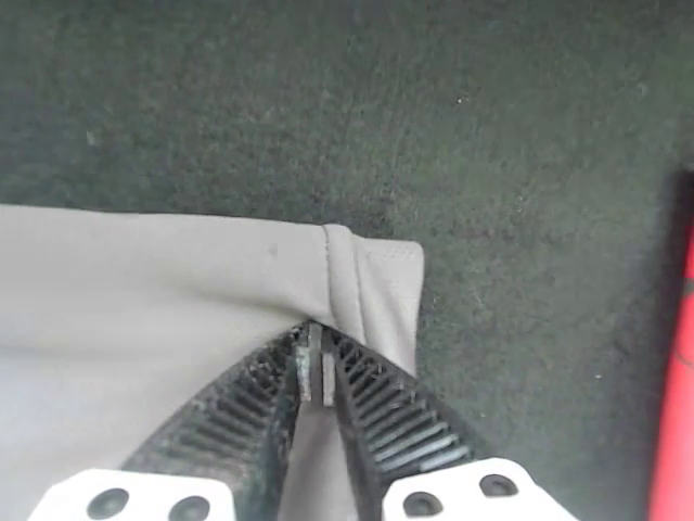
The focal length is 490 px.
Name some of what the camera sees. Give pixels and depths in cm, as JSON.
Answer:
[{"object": "grey shirt", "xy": [142, 282], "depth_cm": 12.9}, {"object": "red shirt", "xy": [676, 361], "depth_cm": 14.6}]

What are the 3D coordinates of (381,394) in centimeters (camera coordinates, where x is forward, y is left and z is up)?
(10.1, -0.8, -2.9)

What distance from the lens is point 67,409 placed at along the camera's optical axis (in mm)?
127

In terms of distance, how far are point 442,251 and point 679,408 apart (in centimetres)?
8.1

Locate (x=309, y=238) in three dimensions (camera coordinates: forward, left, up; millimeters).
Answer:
(132, 9, 4)

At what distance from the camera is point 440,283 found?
149 mm

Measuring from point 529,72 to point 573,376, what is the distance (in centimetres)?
9.3

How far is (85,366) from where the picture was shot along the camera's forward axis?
0.421 feet

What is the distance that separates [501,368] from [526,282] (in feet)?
0.089

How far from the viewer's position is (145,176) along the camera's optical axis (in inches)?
5.62

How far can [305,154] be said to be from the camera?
14.5 cm

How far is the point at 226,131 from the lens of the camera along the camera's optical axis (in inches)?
5.65

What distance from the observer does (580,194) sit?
0.150 m

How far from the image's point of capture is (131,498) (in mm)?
72

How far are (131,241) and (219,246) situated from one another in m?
0.023
